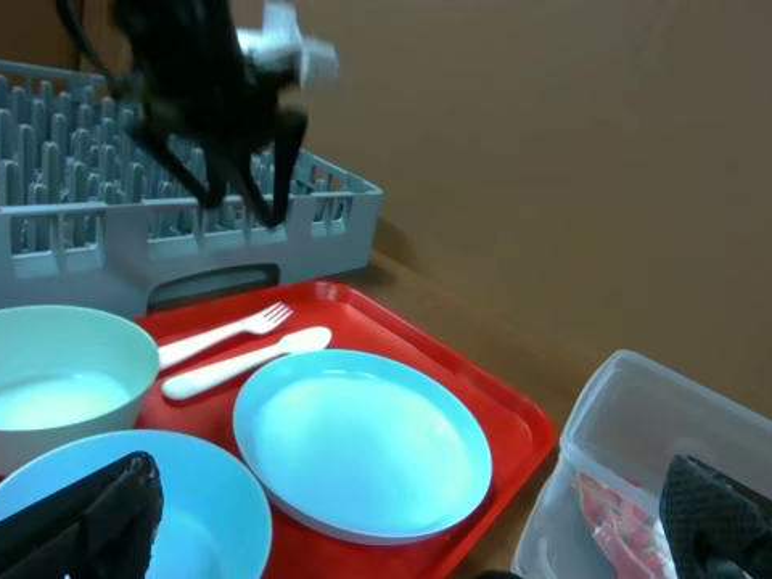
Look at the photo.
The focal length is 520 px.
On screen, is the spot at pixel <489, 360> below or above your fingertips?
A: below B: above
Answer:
B
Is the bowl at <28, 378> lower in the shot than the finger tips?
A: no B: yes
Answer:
A
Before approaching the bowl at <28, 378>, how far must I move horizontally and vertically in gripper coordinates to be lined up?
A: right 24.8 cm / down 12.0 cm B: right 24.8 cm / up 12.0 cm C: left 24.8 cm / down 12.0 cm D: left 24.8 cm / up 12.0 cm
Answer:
C
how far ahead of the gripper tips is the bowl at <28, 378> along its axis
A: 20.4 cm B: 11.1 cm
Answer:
A
